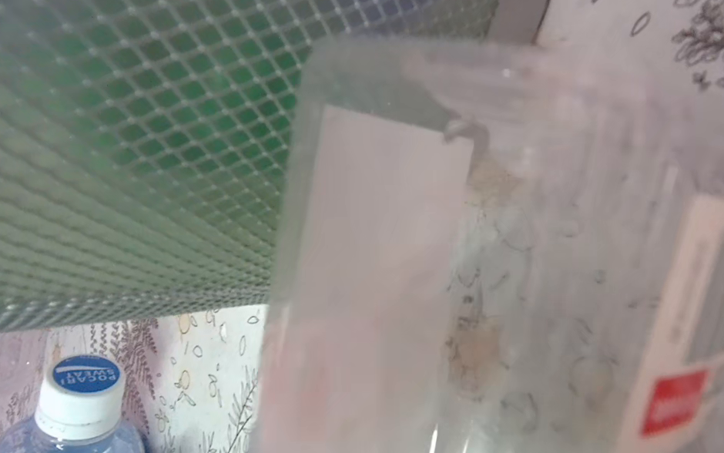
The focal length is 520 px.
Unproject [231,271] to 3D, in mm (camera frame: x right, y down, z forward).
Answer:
(-29, 10, 126)

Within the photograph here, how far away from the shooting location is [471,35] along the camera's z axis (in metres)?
0.114

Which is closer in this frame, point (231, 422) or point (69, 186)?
point (69, 186)

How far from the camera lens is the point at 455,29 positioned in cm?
11.1

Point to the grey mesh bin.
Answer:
(30,40)

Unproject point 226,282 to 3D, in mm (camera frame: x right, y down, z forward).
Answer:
(-31, 13, 129)

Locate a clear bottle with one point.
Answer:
(509, 321)

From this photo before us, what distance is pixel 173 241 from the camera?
0.352 ft

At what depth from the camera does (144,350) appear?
0.288 meters

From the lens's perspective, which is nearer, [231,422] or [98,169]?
[98,169]

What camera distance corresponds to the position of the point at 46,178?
0.280 feet

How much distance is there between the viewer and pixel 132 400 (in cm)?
29.5

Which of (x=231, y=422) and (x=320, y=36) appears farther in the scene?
(x=231, y=422)

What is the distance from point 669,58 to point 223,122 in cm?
8.4

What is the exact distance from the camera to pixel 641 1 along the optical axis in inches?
3.94

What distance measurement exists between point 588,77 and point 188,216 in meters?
0.085

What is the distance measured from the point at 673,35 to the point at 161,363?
25.5cm

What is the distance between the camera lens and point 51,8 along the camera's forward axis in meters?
0.073
